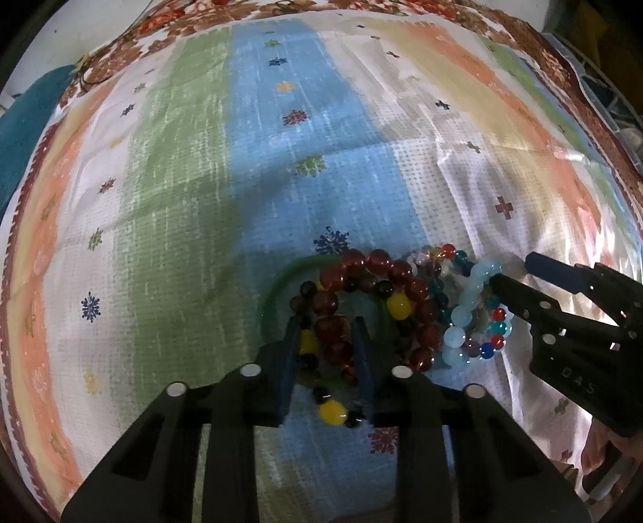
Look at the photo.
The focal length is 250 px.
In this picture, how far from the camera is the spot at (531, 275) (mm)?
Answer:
136
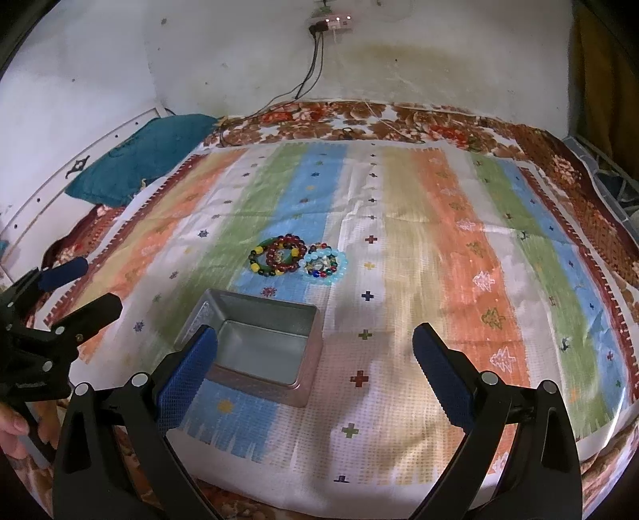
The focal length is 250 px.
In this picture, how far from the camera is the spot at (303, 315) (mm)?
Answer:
260
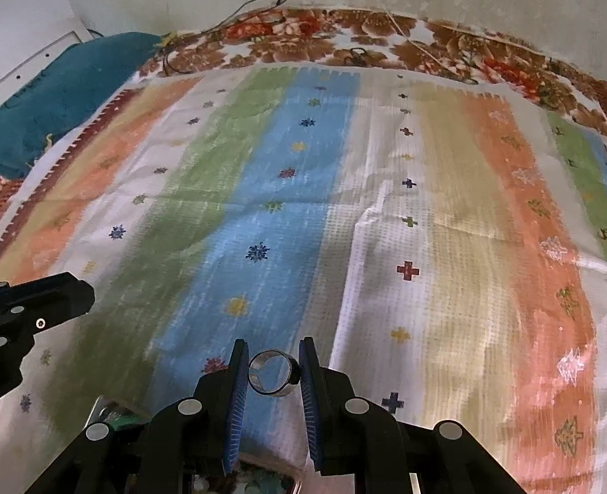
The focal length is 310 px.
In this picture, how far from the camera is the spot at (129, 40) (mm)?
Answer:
655
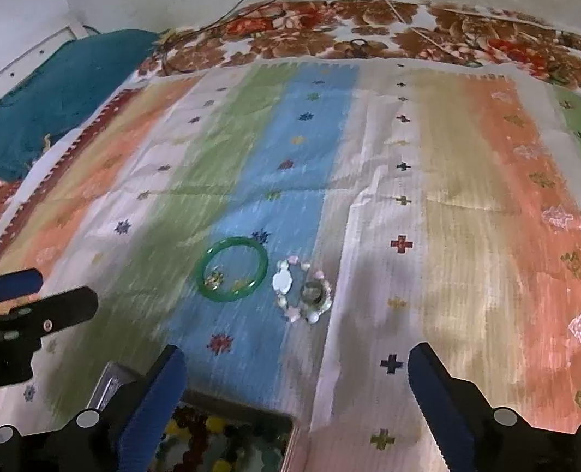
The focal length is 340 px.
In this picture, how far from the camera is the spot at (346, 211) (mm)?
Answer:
333
